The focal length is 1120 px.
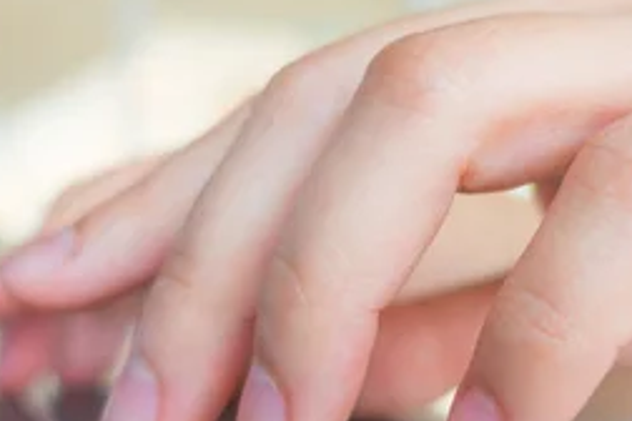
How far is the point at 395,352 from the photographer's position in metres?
0.50

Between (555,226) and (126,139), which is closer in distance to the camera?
(555,226)

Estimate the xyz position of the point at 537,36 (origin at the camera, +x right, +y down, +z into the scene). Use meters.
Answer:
(0.08, -0.06, 0.39)

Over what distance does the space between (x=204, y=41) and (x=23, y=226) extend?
1.16 meters

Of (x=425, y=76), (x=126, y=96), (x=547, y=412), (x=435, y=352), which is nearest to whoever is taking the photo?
(x=547, y=412)

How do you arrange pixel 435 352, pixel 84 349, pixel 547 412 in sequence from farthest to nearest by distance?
pixel 84 349
pixel 435 352
pixel 547 412

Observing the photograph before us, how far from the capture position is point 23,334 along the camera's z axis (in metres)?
0.71

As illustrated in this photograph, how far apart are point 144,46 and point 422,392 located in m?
4.38

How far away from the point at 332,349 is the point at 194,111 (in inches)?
176

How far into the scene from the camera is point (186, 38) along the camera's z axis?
493 cm

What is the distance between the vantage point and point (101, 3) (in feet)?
16.9

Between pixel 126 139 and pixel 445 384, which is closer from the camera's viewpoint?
pixel 445 384

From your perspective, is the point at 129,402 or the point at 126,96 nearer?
the point at 129,402

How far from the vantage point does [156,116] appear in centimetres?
474

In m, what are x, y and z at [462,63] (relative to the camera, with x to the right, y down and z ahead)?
(0.05, -0.05, 0.37)

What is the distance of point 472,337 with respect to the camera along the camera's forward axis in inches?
20.2

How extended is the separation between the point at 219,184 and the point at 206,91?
4.50 m

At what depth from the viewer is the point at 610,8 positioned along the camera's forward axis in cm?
50

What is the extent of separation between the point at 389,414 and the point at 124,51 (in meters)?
4.34

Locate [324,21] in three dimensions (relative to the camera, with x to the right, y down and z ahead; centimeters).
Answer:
(5, -90, 540)

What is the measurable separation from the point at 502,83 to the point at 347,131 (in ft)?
0.18

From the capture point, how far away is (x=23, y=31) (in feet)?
17.6

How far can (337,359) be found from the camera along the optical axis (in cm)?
36
